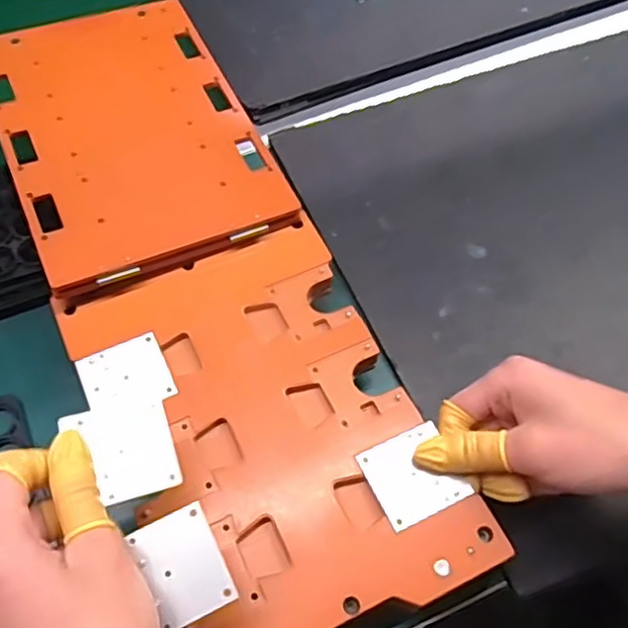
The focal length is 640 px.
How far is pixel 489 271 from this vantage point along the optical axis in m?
0.445

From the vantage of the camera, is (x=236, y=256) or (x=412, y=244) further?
(x=412, y=244)

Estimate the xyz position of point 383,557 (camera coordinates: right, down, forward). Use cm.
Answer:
(3.4, 12.1, 31.8)

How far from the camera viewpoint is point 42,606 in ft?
0.752

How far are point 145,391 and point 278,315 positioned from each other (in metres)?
0.089

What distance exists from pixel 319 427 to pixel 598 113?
351mm

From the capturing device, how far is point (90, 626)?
0.745 feet

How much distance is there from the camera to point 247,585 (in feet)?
1.020

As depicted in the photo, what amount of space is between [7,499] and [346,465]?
16.4 cm

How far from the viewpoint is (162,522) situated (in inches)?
11.01

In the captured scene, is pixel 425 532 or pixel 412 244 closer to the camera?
pixel 425 532

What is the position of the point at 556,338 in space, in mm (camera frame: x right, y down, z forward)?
(157, 16, 419)

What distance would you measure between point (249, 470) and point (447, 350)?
5.99 inches

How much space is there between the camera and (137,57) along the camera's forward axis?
473mm

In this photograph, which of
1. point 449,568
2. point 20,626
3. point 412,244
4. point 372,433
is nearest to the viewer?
point 20,626

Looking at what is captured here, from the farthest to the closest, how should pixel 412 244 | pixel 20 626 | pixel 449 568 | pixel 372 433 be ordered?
pixel 412 244
pixel 372 433
pixel 449 568
pixel 20 626

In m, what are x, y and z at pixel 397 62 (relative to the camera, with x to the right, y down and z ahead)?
(0.071, -0.214, 0.553)

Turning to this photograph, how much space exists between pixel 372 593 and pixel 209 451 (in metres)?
0.111

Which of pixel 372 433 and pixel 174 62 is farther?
pixel 174 62

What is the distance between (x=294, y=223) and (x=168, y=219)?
0.080 meters

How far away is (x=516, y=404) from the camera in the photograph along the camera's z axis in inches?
13.08

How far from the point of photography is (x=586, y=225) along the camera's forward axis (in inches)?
18.17

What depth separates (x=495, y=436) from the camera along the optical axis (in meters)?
0.323
